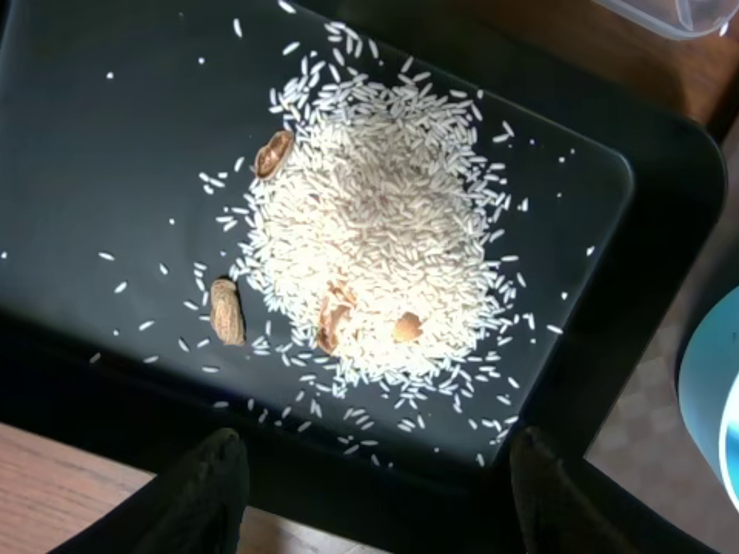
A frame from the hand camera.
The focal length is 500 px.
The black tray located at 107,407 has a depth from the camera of 20 cm.
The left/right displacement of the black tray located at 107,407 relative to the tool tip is 11 cm to the left.
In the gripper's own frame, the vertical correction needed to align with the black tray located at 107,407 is 6 cm down.
